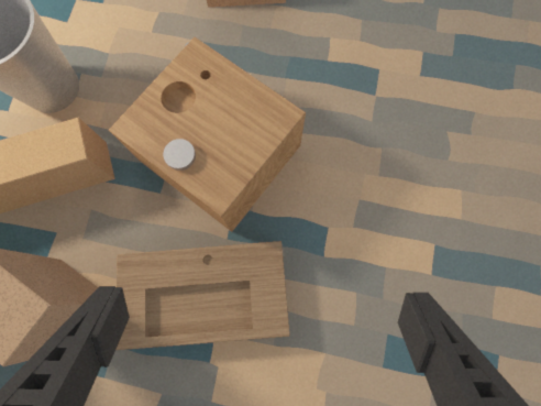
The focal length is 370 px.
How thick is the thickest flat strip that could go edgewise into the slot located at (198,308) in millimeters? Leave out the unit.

42

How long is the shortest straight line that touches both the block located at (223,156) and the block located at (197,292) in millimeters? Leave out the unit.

16

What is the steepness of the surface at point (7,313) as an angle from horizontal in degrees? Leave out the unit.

0

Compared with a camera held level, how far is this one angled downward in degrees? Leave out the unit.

76

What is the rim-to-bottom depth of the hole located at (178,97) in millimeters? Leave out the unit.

11

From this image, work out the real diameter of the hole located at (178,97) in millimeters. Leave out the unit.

30

